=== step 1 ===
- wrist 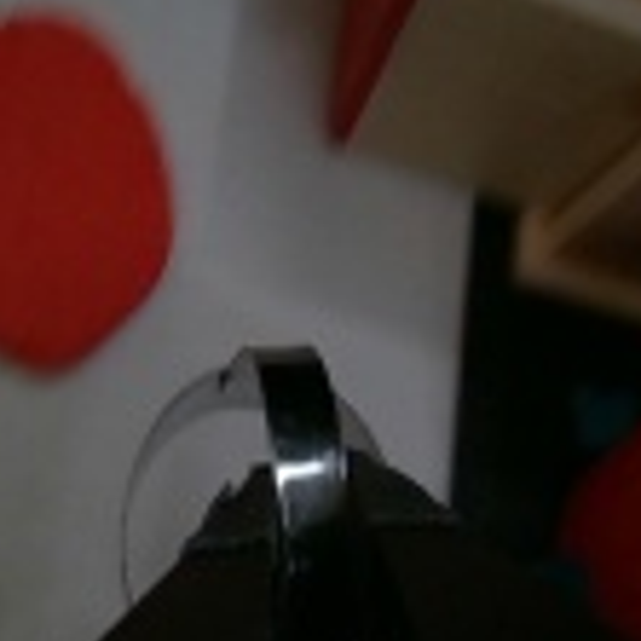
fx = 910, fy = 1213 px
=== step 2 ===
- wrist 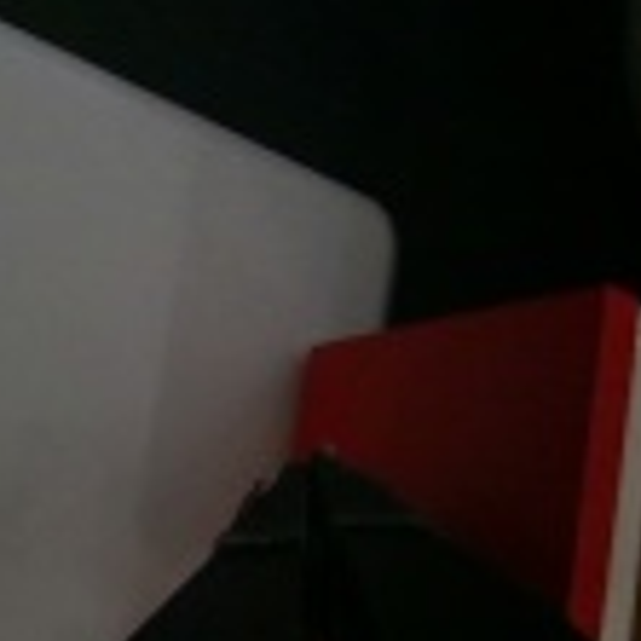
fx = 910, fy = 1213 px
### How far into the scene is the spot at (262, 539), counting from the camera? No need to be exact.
It's about 110 mm away.

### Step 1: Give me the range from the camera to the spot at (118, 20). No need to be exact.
293 mm.

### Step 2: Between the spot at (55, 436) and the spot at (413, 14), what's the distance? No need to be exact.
Approximately 119 mm.

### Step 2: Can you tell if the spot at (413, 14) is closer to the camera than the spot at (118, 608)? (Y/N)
N.

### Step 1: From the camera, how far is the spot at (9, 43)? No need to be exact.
277 mm or so.

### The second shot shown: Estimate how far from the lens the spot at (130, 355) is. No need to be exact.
The camera is 183 mm from the spot at (130, 355).

